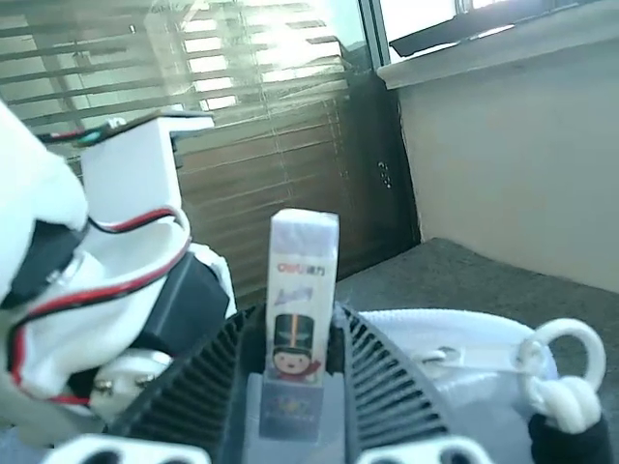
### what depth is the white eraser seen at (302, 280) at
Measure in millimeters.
The white eraser seen at (302, 280) sits about 114 millimetres away.

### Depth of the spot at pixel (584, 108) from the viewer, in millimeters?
About 405 millimetres from the camera.

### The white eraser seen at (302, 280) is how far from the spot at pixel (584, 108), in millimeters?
Around 403 millimetres, point to point.

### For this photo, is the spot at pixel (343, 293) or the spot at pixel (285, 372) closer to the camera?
the spot at pixel (285, 372)

